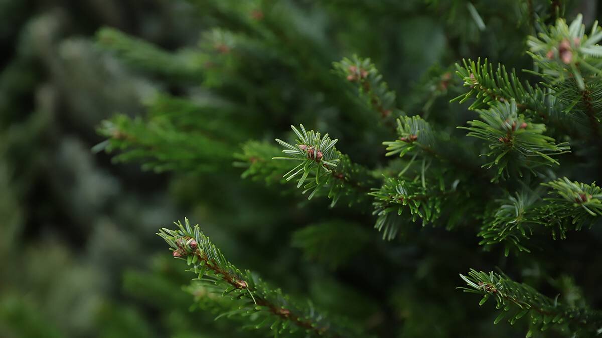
- the spruce sprig located at [513, 140] depth: 32.0cm
